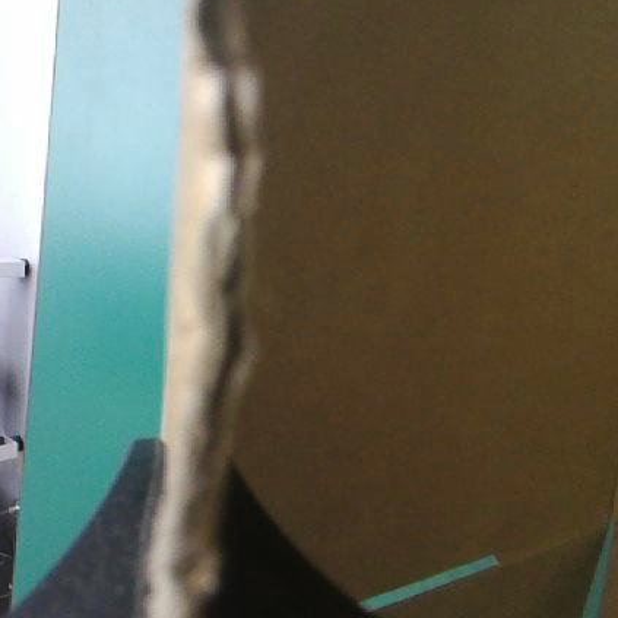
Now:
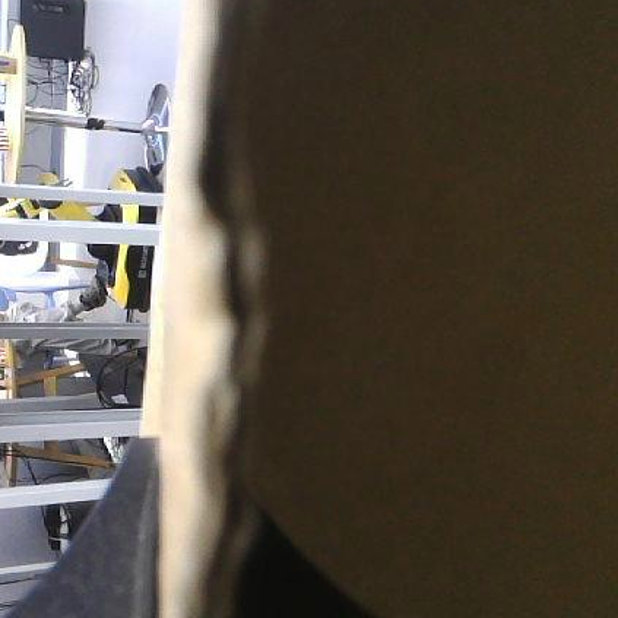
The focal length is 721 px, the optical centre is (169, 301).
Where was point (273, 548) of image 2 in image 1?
on the gripper
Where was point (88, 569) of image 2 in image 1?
on the gripper
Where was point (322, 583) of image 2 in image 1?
on the gripper
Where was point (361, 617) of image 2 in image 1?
on the gripper
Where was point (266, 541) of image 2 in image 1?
on the gripper
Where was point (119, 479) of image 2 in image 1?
on the gripper
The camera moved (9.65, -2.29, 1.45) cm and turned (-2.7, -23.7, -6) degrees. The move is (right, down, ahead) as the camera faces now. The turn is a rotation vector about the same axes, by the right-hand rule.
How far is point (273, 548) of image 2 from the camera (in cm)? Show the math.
Match in image 1: it moves with the camera, so can't triangulate
Depth by eye ≈ 8.2 cm
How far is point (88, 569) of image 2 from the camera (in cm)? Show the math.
Match in image 1: it moves with the camera, so can't triangulate
Depth by eye ≈ 7.9 cm
